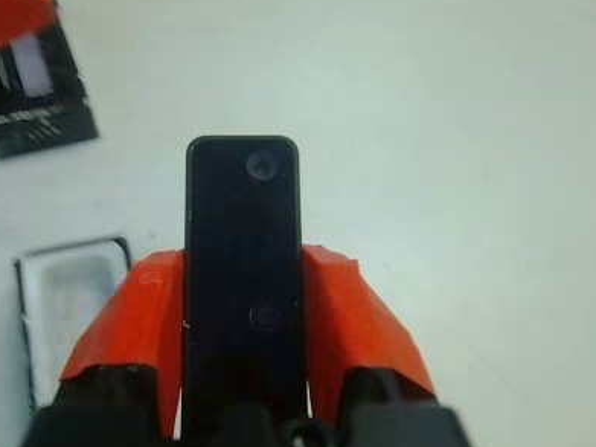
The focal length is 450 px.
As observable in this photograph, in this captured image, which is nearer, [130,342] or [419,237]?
[130,342]

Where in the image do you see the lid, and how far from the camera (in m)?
(32, 107), 0.222 m

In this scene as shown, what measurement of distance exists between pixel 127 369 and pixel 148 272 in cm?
3.2

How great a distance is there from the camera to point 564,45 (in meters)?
0.365

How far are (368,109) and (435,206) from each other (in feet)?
0.246

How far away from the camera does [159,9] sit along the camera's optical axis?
1.029 ft

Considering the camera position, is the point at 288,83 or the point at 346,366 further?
the point at 288,83

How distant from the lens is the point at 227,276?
10.6 cm

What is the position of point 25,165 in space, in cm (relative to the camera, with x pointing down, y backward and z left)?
(-3.1, -23.1, 14.3)

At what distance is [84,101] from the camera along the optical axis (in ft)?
0.755

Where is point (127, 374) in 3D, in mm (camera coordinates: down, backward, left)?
(24, -67, 27)

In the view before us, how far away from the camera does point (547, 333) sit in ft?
0.772

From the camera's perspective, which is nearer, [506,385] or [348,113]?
[506,385]

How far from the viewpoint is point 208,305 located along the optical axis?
103 millimetres

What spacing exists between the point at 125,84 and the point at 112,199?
8.1cm

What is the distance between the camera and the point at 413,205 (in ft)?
0.866

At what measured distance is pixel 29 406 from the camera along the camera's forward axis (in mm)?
167

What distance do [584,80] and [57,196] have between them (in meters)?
0.344
